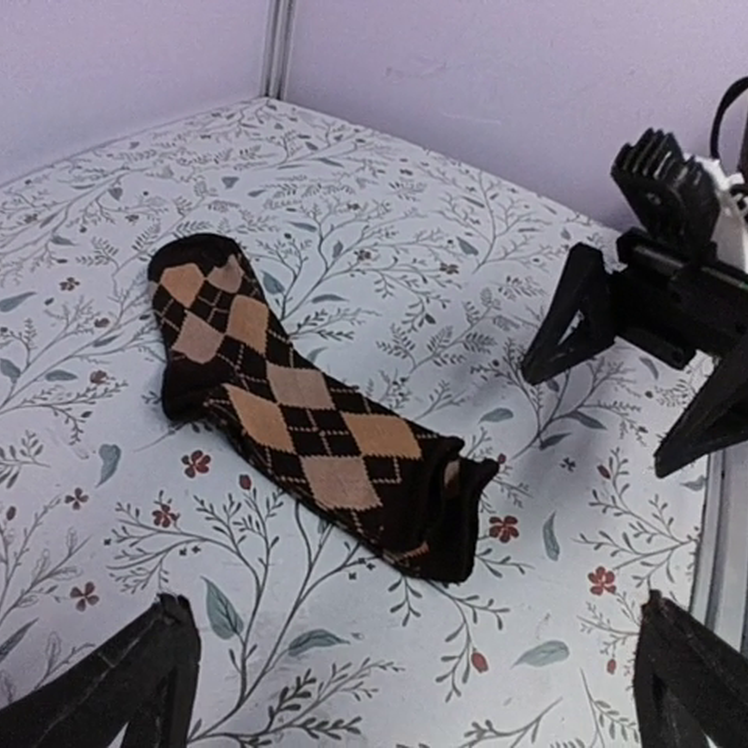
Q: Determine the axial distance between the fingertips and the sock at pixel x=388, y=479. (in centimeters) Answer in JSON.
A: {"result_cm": 15.8}
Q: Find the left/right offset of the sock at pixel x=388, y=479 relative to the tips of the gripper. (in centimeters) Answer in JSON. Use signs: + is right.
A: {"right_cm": -1.4}
